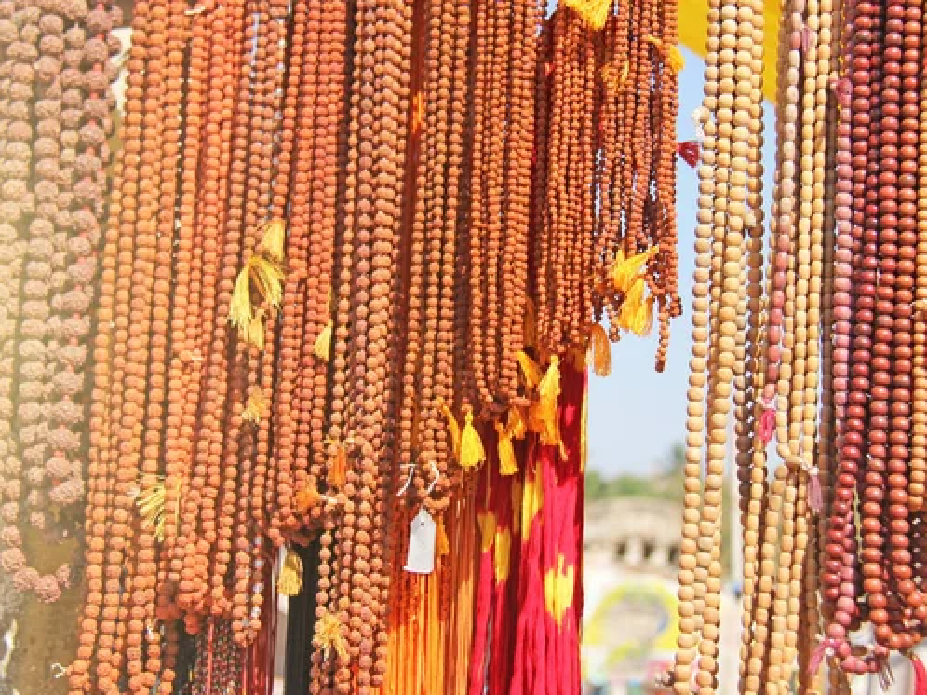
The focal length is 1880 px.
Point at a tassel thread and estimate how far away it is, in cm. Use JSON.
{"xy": [550, 401], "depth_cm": 95.4}
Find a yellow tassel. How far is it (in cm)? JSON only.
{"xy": [263, 289], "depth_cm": 96.1}
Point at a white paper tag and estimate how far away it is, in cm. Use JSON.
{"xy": [421, 545], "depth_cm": 96.6}
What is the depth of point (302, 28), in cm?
97.3
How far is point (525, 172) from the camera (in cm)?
95.6
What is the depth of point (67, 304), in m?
0.946
